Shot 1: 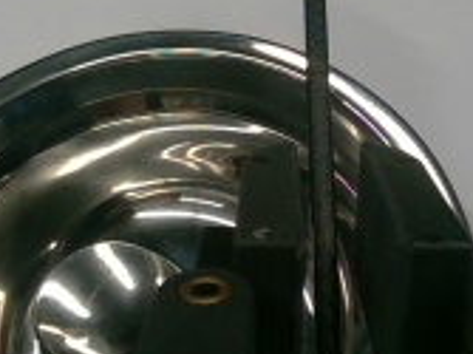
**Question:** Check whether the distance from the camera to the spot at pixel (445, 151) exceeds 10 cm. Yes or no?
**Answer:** yes

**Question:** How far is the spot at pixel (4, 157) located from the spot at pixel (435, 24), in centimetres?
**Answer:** 15.8 cm

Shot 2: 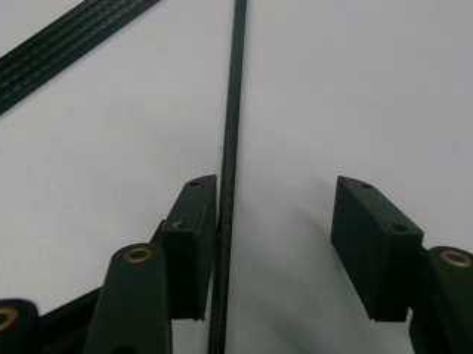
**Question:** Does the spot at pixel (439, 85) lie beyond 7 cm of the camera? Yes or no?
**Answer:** yes

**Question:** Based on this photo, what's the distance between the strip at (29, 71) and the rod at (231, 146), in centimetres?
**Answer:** 9.6 cm

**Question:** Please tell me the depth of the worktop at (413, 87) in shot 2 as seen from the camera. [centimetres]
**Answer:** 14.4 cm

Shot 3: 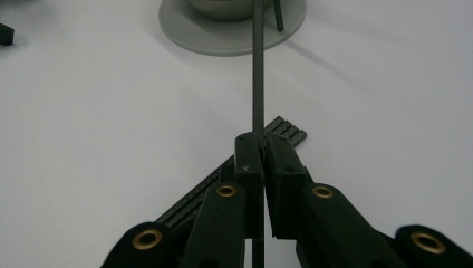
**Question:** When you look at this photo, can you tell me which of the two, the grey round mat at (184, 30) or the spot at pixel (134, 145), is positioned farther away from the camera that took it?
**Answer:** the grey round mat at (184, 30)

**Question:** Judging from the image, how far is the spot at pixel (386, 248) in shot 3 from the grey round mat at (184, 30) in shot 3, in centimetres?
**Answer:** 24.7 cm

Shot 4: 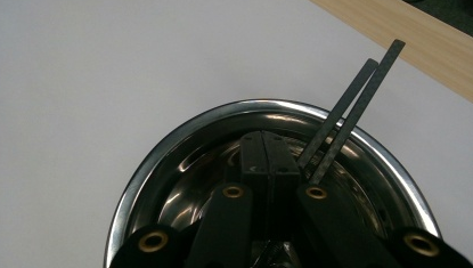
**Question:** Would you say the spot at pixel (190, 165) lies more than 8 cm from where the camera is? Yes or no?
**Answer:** yes

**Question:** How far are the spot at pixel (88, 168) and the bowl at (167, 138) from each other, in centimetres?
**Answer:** 8.8 cm

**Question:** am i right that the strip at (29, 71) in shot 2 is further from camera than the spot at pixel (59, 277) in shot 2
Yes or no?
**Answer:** yes

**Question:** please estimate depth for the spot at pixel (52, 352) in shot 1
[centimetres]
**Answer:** 16.1 cm

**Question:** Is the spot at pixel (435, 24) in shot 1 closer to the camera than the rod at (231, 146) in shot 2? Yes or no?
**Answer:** no

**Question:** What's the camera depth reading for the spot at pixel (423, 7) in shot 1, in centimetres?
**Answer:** 23.0 cm

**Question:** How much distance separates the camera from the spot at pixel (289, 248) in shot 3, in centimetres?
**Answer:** 13.5 cm

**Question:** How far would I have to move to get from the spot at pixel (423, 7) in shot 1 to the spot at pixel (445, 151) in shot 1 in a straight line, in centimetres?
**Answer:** 6.6 cm

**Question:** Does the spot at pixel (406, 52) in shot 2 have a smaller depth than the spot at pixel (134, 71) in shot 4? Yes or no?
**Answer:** yes

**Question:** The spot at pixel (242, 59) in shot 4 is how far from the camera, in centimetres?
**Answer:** 21.4 cm

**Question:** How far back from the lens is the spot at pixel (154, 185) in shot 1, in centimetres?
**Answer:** 17.4 cm

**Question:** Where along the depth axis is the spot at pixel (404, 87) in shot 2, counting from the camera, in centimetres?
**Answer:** 14.4 cm

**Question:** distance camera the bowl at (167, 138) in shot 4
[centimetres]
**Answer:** 12.6 cm

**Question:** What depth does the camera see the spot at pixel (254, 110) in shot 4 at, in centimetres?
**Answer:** 11.5 cm

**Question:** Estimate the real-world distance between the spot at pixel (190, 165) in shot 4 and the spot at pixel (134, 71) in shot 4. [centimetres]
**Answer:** 13.8 cm

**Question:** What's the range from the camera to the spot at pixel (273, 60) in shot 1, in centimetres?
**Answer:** 15.7 cm

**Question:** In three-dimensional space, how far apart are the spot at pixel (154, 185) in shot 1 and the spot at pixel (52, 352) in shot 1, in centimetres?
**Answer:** 5.0 cm

